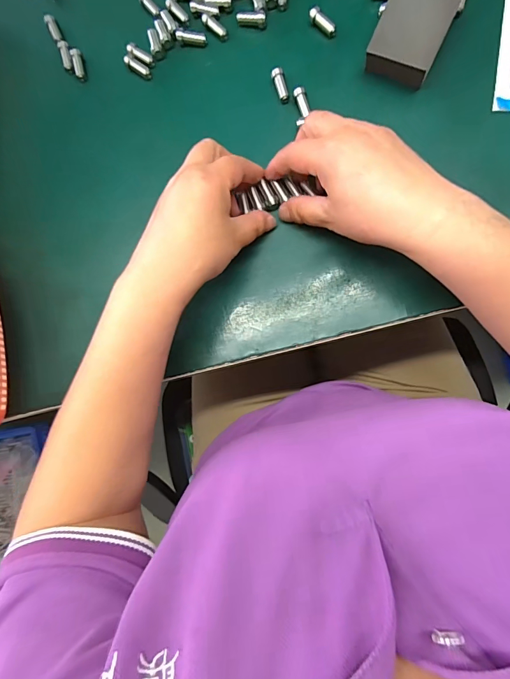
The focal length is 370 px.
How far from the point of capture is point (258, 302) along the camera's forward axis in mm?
305

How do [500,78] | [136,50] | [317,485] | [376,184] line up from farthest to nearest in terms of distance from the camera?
1. [136,50]
2. [500,78]
3. [376,184]
4. [317,485]

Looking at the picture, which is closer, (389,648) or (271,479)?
(389,648)

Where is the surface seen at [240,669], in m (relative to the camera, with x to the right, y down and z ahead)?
(-0.006, 0.133, 0.148)

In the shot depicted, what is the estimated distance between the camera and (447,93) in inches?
12.10

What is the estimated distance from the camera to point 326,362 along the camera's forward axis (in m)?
0.50

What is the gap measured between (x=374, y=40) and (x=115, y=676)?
1.400ft

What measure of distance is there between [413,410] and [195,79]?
341 millimetres

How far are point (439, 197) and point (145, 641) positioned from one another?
0.907ft

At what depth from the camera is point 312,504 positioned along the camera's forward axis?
200 mm

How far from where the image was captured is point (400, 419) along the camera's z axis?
0.25 metres

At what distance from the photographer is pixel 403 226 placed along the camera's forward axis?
0.757 ft

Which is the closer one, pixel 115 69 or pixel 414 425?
pixel 414 425

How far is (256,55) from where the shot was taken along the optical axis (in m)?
0.33

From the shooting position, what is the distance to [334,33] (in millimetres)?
322

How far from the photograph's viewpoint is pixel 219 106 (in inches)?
13.15

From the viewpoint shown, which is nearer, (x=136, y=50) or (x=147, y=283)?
(x=147, y=283)

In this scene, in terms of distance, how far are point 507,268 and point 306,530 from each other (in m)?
0.19

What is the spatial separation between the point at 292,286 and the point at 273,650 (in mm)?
229

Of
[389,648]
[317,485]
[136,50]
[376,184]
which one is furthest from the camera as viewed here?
[136,50]

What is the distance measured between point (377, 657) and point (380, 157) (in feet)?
0.83

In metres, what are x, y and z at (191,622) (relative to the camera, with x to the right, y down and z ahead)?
(-0.029, 0.128, 0.166)

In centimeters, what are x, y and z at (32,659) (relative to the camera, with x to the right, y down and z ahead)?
(-10.1, 14.5, 16.7)
